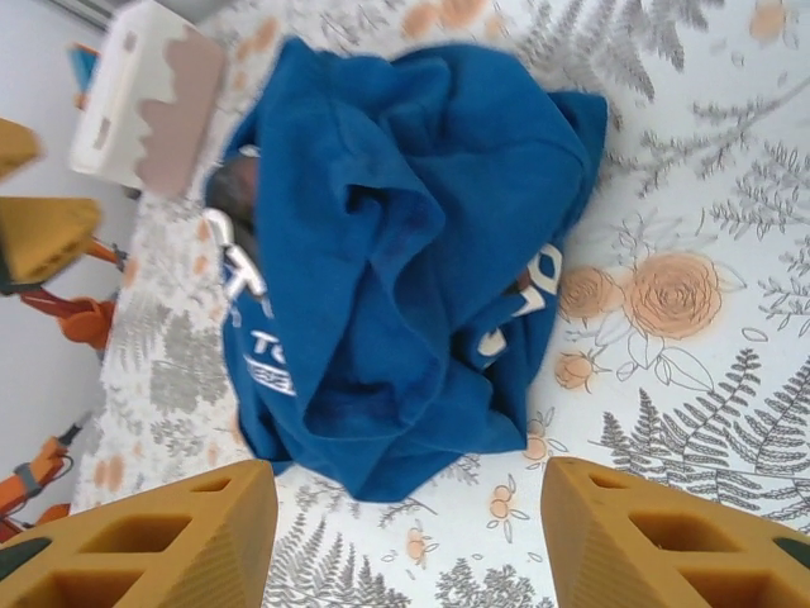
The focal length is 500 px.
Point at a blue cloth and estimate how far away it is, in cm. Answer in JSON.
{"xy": [420, 174], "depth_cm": 23.8}
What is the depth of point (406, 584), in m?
0.28
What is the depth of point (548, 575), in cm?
23.6
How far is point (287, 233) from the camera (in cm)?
23.8
